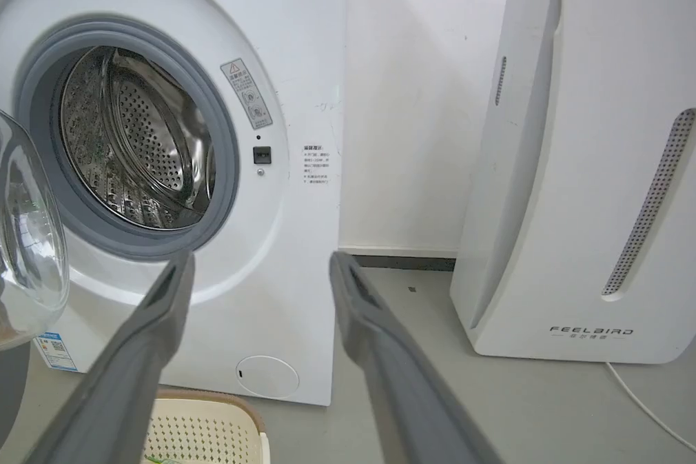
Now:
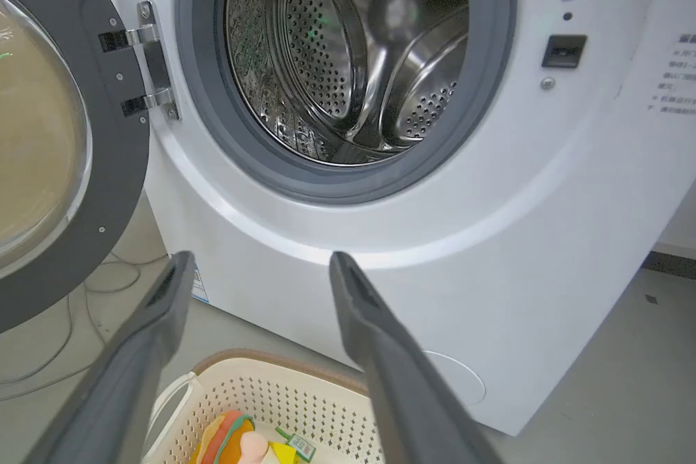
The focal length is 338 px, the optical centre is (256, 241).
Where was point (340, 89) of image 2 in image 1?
[174, 169]
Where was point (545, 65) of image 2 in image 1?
[256, 162]
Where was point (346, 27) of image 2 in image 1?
[168, 124]
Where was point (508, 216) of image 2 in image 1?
[266, 249]
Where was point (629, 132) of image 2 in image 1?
[301, 195]
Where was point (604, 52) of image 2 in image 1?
[279, 155]
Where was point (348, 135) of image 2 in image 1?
[187, 203]
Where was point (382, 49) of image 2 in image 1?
[198, 140]
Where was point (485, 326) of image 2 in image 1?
[280, 326]
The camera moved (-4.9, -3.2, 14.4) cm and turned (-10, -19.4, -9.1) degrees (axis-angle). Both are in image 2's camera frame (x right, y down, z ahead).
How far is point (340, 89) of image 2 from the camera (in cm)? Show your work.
In image 1: (174, 169)
Lens distortion: small
With the camera's turn undone = (174, 169) rotated by (10, 19.4, 9.1) degrees = (306, 102)
Disparity in x = 306 − 340 = -34 px
Pixels from centre = 306 − 256 = 50 px
Depth = (focal length × move right − pixels from centre × move ahead) / disparity = (338 × (-4.9) − 50 × 14.4) / (-34) = (-1656.2 − 720) / (-34) = -2376.2 / (-34) = 69.9 cm
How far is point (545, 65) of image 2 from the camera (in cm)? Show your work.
In image 1: (256, 162)
Lens distortion: too large to triangulate
Depth ≈ 23.4 cm
